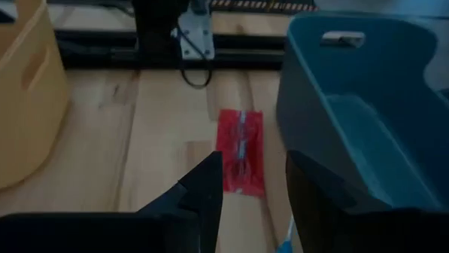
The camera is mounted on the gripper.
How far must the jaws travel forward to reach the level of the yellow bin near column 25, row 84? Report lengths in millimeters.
Roughly 101 millimeters
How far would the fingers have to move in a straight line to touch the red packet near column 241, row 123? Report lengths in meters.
Roughly 0.203 meters
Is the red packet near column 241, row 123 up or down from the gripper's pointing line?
Down
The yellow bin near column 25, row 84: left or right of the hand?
Left
